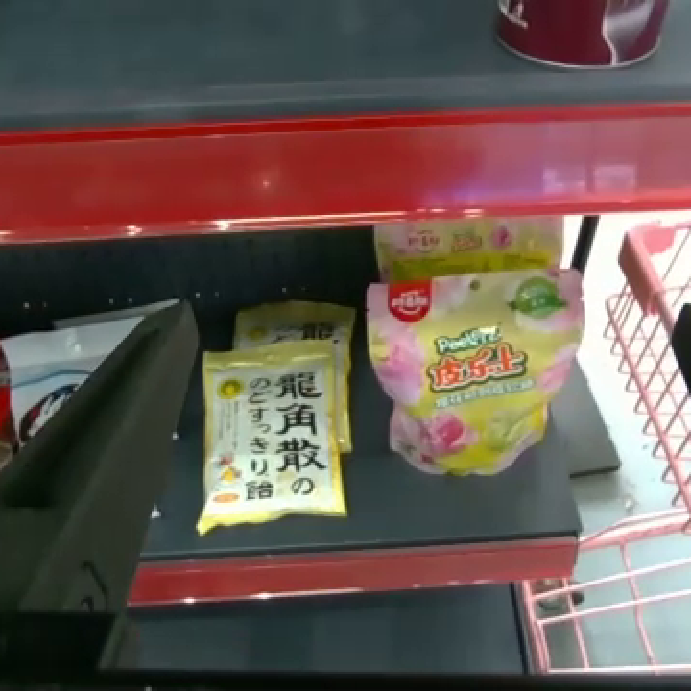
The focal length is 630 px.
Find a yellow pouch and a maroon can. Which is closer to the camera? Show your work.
Yellow pouch: pixel (273, 473), depth ≈ 56.8 cm
Maroon can: pixel (563, 31), depth ≈ 22.8 cm
Comparison: 22.8 < 56.8
Answer: maroon can
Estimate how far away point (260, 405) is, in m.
0.605
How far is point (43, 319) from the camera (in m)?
0.714
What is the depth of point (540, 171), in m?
0.232
